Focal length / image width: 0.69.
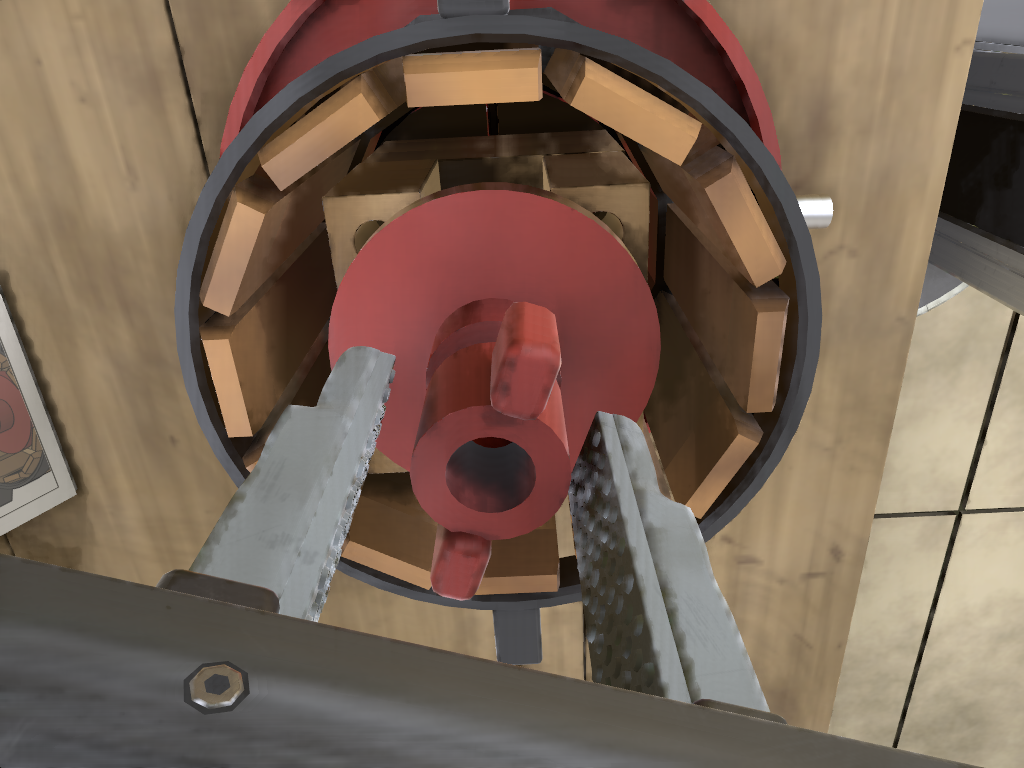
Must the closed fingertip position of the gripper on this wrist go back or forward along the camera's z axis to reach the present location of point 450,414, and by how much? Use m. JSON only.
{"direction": "back", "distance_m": 0.026}

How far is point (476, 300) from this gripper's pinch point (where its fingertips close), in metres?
0.036

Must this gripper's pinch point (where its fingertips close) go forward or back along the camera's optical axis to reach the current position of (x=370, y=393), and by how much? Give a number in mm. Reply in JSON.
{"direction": "back", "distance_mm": 24}

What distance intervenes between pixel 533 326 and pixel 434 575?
0.176 feet

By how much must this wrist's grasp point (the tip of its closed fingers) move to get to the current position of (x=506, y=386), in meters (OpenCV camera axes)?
(0.005, -0.008, -0.032)

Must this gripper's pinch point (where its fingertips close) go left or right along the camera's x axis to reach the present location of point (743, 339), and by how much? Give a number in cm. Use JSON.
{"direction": "right", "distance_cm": 6.2}

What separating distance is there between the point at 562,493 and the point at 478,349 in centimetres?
3.5

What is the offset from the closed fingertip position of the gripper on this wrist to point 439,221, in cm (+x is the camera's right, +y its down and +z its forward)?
(-1.1, -4.6, 1.4)

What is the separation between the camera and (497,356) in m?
0.128

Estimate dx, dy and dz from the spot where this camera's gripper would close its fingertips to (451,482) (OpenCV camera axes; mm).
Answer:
(-6, 11, -15)

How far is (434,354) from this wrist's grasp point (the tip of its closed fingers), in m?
0.023

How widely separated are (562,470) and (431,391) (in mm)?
32

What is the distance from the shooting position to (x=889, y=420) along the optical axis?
0.375 metres

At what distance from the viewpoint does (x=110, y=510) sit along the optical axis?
400mm

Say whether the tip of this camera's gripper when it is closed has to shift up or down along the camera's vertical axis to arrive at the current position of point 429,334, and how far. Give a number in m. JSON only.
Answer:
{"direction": "up", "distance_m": 0.020}

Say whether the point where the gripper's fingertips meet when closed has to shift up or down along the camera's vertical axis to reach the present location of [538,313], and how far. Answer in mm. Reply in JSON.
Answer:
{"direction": "up", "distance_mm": 21}

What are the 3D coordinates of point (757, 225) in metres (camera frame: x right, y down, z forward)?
(0.053, -0.034, 0.153)

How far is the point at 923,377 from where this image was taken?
4.047ft

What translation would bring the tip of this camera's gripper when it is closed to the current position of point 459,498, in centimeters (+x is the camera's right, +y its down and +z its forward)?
(-0.4, 1.4, -1.6)

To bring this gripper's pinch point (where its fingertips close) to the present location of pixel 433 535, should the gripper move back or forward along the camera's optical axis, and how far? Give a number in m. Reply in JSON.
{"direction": "forward", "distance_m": 0.057}
